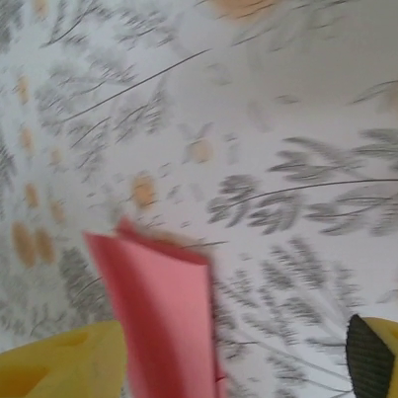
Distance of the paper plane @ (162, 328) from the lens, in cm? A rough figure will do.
21
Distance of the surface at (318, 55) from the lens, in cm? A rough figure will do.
12
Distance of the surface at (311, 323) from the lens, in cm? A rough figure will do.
15
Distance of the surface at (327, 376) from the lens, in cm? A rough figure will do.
15
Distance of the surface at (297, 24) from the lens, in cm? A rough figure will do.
12
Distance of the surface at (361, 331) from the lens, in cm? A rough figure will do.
8
